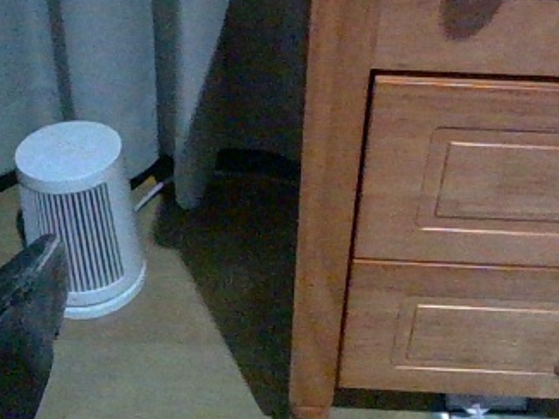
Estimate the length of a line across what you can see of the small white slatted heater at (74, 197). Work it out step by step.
Real size ~ 22.4 cm
Opposite edges: (59, 122), (98, 316)
Size in the image = sqrt((98 - 59)**2 + (316 - 122)**2) = 198 px
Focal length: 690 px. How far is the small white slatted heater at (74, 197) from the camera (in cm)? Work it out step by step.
Distance = focal length * real size / size in the image = 690 * 22.4 / 198 = 78.1 cm
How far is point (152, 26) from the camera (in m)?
0.806
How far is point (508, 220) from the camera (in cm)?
45.5
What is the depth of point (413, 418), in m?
0.677
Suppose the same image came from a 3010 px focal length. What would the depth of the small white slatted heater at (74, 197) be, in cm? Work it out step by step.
Distance = focal length * real size / size in the image = 3010 * 22.4 / 198 = 340.5 cm
